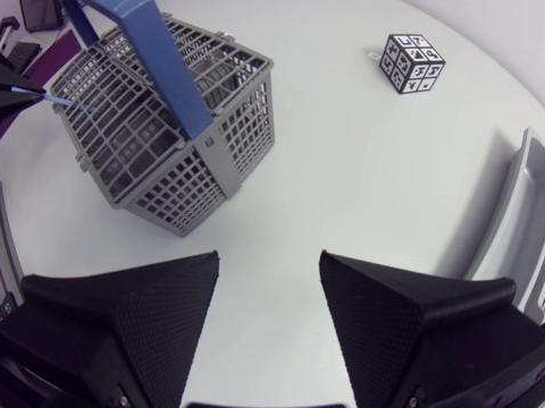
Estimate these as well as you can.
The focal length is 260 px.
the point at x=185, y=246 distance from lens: 10 inches
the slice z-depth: No slice in view
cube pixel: x=413, y=62
